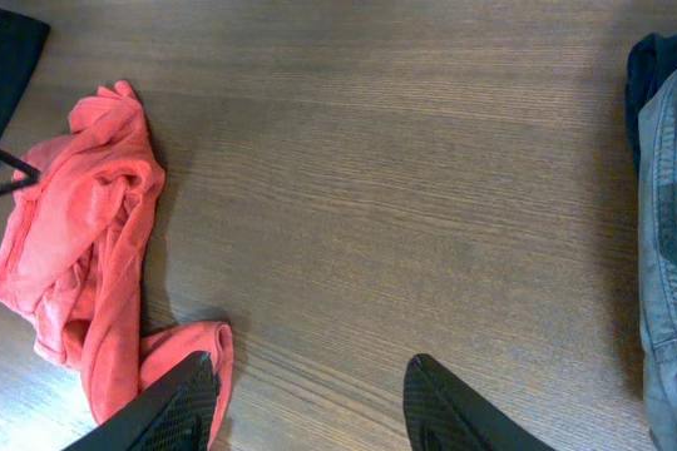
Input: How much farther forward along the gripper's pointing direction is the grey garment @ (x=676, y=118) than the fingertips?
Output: Close to 17.1 centimeters.
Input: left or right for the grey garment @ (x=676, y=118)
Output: Easy: right.
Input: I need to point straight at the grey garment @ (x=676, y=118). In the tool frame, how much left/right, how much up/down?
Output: It's 21.5 centimeters to the right and 3.0 centimeters up.
